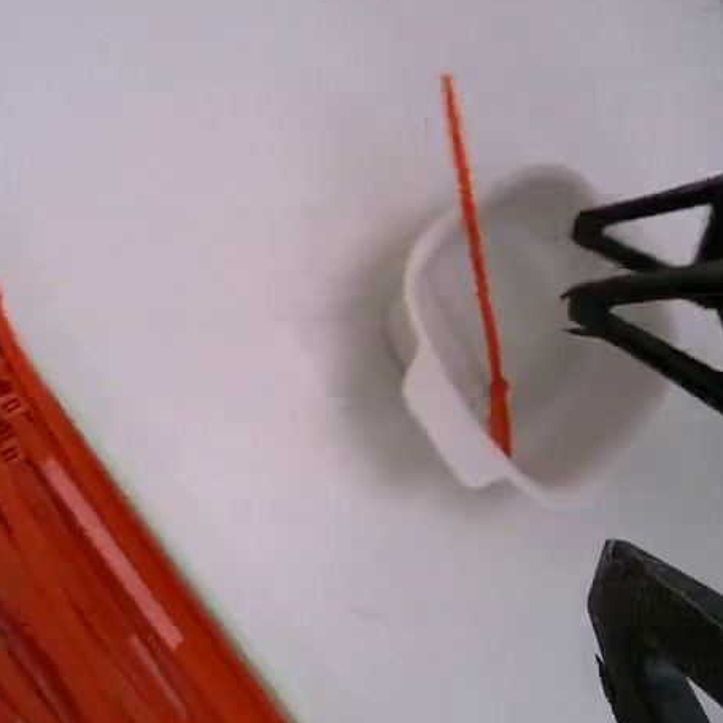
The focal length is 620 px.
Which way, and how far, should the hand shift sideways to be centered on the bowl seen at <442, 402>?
It's 2.5 inches to the right.
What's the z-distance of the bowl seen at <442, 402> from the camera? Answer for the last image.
Roughly 10.1 inches from the viewpoint.
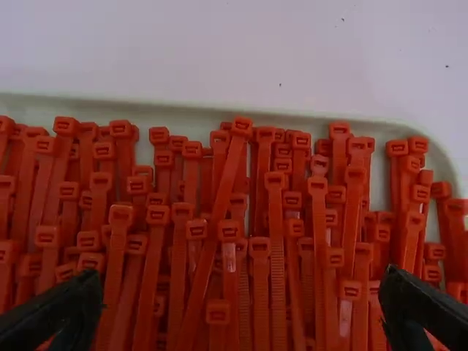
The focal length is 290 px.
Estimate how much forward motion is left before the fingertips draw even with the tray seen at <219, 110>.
About 3.0 inches.
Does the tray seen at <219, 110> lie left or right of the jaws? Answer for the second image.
Looks like left.
